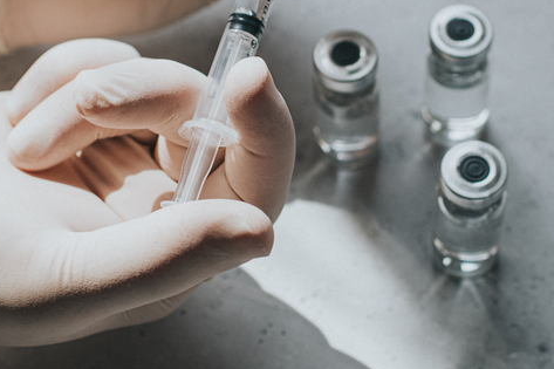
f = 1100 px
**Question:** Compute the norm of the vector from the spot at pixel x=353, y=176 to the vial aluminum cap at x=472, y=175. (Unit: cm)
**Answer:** 6.0 centimetres

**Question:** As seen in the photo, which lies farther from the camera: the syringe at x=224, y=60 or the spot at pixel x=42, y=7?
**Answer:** the spot at pixel x=42, y=7

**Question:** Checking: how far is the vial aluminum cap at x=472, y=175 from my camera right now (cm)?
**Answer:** 32.6 centimetres

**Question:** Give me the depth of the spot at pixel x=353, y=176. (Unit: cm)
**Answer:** 37.8 centimetres

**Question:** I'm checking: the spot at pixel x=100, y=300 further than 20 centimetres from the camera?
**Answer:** yes

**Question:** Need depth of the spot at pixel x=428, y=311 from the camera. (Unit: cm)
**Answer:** 35.1 centimetres

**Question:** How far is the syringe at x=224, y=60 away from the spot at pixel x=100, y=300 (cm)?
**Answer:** 7.5 centimetres

